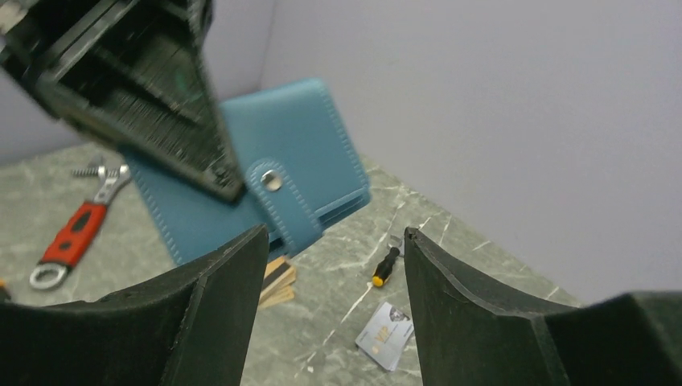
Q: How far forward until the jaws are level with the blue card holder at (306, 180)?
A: 3.8 cm.
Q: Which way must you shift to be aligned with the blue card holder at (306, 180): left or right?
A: Left.
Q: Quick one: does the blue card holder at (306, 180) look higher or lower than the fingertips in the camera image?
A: Higher.
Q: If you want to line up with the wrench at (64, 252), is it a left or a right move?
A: Left.
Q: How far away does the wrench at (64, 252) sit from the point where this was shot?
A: 41.8 cm.
